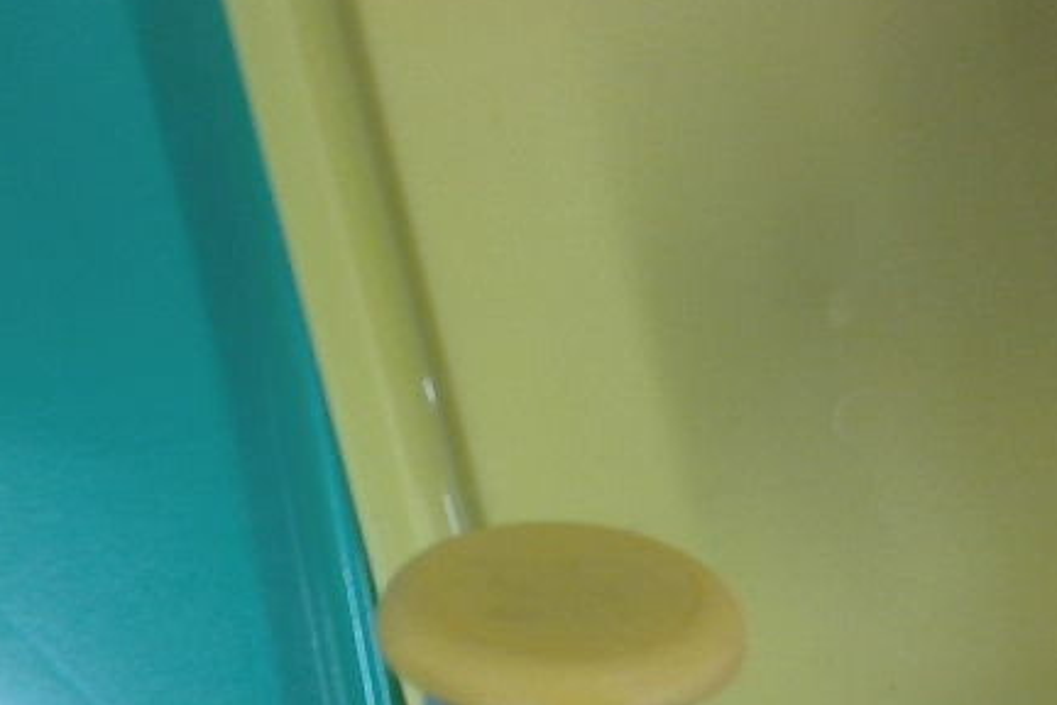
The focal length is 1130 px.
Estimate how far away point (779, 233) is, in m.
0.290
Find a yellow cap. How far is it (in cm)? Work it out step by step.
Position in the image: (554, 630)
Edges: (380, 631), (742, 631)
Size in the image = 742 − 380 = 362 px
Real size ≈ 4.3 cm
Depth = focal length × real size ÷ size in the image = 1130 × 4.3 ÷ 362 = 13.4 cm
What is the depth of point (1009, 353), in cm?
29.4
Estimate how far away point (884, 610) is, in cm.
30.0
